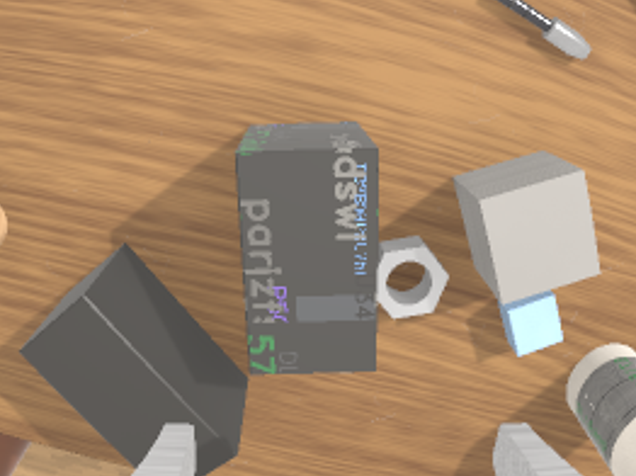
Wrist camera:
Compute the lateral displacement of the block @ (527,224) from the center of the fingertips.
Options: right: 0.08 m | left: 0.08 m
right: 0.08 m
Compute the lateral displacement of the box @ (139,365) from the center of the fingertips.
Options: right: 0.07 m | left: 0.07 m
left: 0.07 m
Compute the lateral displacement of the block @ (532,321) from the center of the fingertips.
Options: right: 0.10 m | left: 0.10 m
right: 0.10 m
